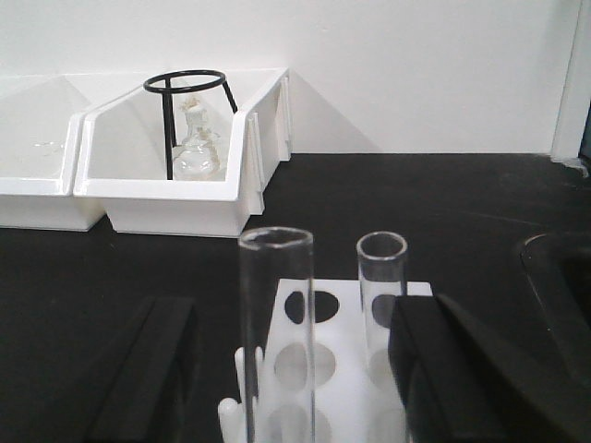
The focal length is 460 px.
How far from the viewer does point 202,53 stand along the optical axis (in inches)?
22.27

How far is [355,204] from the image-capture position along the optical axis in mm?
470

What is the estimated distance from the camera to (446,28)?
50.4cm

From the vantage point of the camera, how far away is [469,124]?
547 millimetres

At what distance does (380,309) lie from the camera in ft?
0.484

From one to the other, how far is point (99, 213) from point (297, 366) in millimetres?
394

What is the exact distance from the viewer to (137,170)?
1.613 feet

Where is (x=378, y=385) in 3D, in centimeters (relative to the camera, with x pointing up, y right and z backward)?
(-6.0, 2.8, -15.3)

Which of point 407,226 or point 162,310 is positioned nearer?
point 162,310

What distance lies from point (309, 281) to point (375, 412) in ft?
0.177

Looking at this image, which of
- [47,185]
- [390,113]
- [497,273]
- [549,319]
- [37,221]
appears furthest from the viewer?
[390,113]

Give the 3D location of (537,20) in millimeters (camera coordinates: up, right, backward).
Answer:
(196, 256, -484)

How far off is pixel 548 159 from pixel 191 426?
478 millimetres

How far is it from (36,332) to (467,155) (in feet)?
1.575

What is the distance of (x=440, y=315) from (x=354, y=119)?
1.613ft

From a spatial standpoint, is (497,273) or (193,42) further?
(193,42)

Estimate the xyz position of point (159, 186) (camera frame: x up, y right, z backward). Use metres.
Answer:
(0.017, -0.118, -0.399)

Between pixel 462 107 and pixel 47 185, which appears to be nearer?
pixel 47 185

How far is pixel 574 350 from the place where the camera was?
28.7 centimetres

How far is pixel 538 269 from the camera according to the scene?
1.177 ft

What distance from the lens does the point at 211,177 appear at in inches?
18.65

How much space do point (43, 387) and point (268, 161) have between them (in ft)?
0.997

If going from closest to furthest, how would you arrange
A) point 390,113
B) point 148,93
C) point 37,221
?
point 37,221 → point 148,93 → point 390,113
